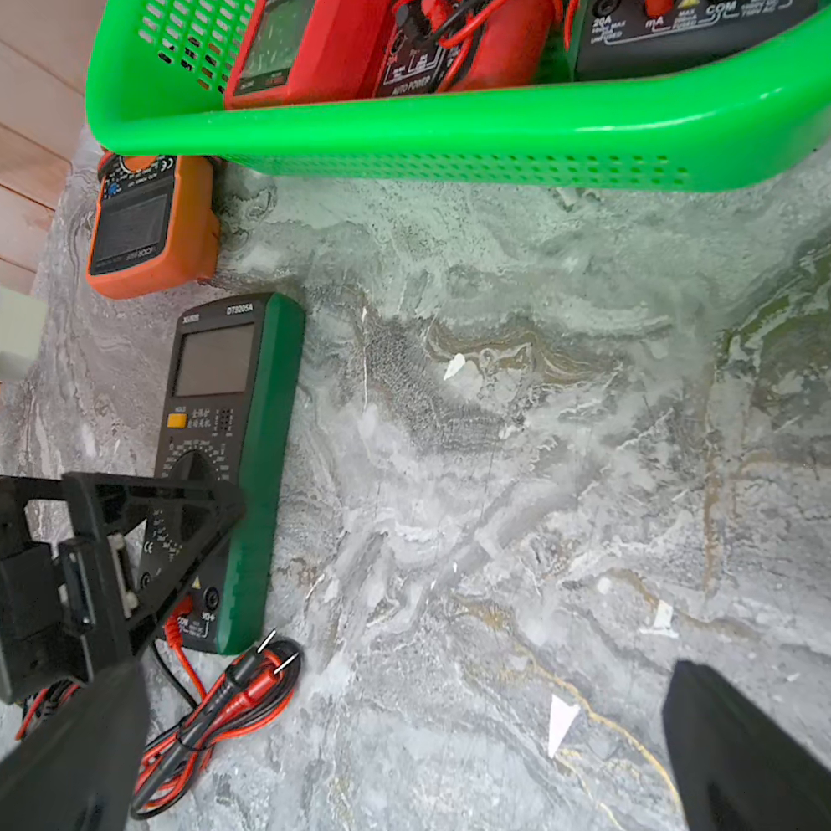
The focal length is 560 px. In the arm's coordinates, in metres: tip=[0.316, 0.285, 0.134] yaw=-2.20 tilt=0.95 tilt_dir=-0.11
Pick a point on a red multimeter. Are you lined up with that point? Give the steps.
Red multimeter: at (322, 16)
Spot straight below the gripper: (619, 640)
Offset right in the image ≈ -0.086 m
Offset up in the image ≈ 0.246 m
Image right, in the arm's axes = (cos(yaw), sin(yaw)) = (cos(-2.20), sin(-2.20)) = (-0.589, -0.808)
Image up, in the arm's axes = (-sin(yaw), cos(yaw)) = (0.808, -0.589)
Move = offset right × image right + offset up × image up = -0.086 × (-0.589, -0.808) + 0.246 × (0.808, -0.589) = (0.249, -0.075) m
Goal = tip + move = (0.316, 0.285) + (0.249, -0.075) = (0.565, 0.210) m
Length of the move = √(0.249² + (-0.075)²) = 0.260 m
Lined up (within 0.02 m)? 0.260 ≥ 0.02, so no
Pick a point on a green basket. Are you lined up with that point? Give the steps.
Green basket: at (713, 127)
Spot straight below the gripper: (619, 640)
Offset right in the image ≈ 0.057 m
Offset up in the image ≈ 0.102 m
Image right, in the arm's axes = (cos(yaw), sin(yaw)) = (cos(-2.20), sin(-2.20)) = (-0.589, -0.808)
Image up, in the arm's axes = (-sin(yaw), cos(yaw)) = (0.808, -0.589)
Move = offset right × image right + offset up × image up = 0.057 × (-0.589, -0.808) + 0.102 × (0.808, -0.589) = (0.049, -0.106) m
Goal = tip + move = (0.316, 0.285) + (0.049, -0.106) = (0.365, 0.179) m
Length of the move = √(0.049² + (-0.106)²) = 0.117 m
Lined up (within 0.02 m)? 0.117 ≥ 0.02, so no
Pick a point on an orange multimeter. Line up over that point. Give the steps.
Orange multimeter: at (155, 232)
Spot straight below the gripper: (619, 640)
Offset right in the image ≈ -0.242 m
Offset up in the image ≈ 0.206 m
Image right, in the arm's axes = (cos(yaw), sin(yaw)) = (cos(-2.20), sin(-2.20)) = (-0.589, -0.808)
Image up, in the arm's axes = (-sin(yaw), cos(yaw)) = (0.808, -0.589)
Move = offset right × image right + offset up × image up = -0.242 × (-0.589, -0.808) + 0.206 × (0.808, -0.589) = (0.309, 0.074) m
Goal = tip + move = (0.316, 0.285) + (0.309, 0.074) = (0.625, 0.359) m
Length of the move = √(0.309² + 0.074²) = 0.318 m
Lined up already (within 0.02 m)? 0.318 ≥ 0.02, so no
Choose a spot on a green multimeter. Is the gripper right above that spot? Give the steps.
Green multimeter: at (238, 336)
Spot straight below the gripper: (619, 640)
Offset right in the image ≈ -0.178 m
Offset up in the image ≈ 0.135 m
Image right, in the arm's axes = (cos(yaw), sin(yaw)) = (cos(-2.20), sin(-2.20)) = (-0.589, -0.808)
Image up, in the arm's axes = (-sin(yaw), cos(yaw)) = (0.808, -0.589)
Move = offset right × image right + offset up × image up = -0.178 × (-0.589, -0.808) + 0.135 × (0.808, -0.589) = (0.214, 0.064) m
Goal = tip + move = (0.316, 0.285) + (0.214, 0.064) = (0.530, 0.349) m
Length of the move = √(0.214² + 0.064²) = 0.223 m
Lined up (within 0.02 m)? 0.223 ≥ 0.02, so no
